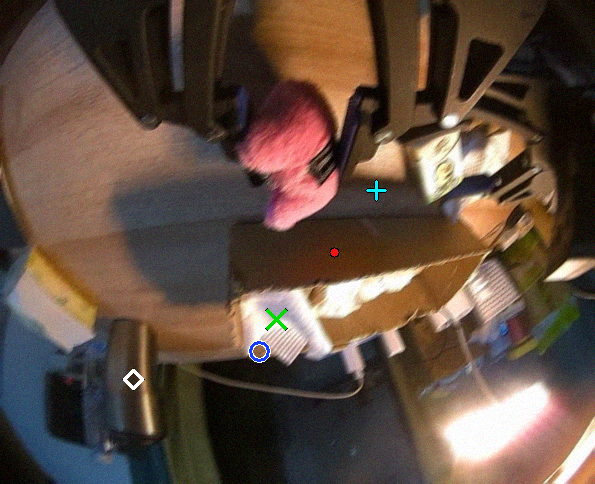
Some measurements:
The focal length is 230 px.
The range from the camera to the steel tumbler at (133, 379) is 177 mm.
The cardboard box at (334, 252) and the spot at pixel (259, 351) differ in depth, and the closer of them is the cardboard box at (334, 252).
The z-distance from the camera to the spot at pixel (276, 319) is 199 mm.
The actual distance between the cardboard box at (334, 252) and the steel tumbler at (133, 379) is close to 269 mm.
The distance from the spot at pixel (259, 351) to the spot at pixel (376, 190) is 190 mm.
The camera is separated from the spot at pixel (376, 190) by 183 mm.
